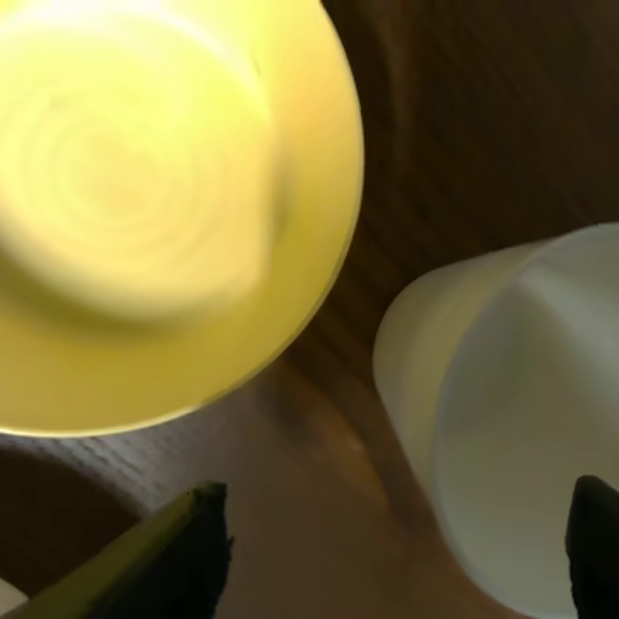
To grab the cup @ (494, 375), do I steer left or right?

Right.

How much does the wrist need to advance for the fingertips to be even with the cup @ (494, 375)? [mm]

The cup @ (494, 375) is 88 millimetres ahead.

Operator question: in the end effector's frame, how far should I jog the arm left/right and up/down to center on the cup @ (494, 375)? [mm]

It's 36 millimetres right and 30 millimetres down.

